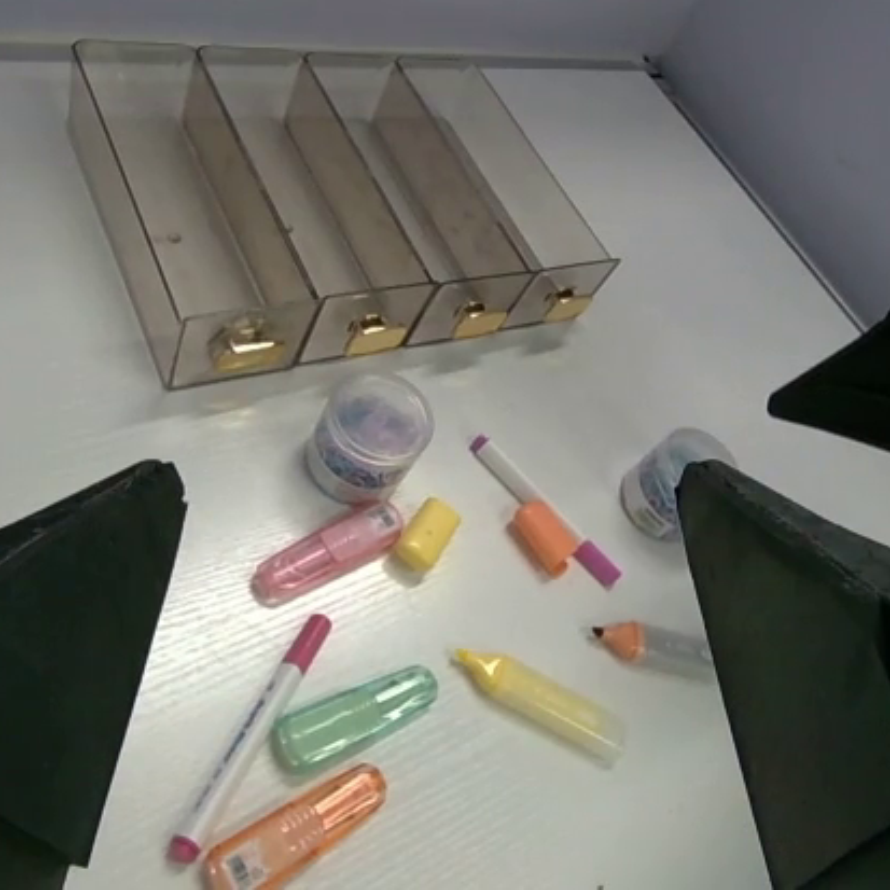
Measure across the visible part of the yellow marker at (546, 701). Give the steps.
Actual size: about 10.1 cm
Opposite edges: (458, 653), (622, 744)
Apparent size = sqrt((622 - 458)^2 + (744 - 653)^2) = 188 px
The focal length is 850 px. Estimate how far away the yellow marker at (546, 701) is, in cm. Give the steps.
Depth = focal length * actual size / apparent size = 850 * 10.1 / 188 = 45.7 cm
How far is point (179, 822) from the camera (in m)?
0.349
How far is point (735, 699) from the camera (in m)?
0.122
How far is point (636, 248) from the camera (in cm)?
73.1
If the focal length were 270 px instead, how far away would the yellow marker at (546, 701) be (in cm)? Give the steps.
Depth = focal length * actual size / apparent size = 270 * 10.1 / 188 = 14.5 cm
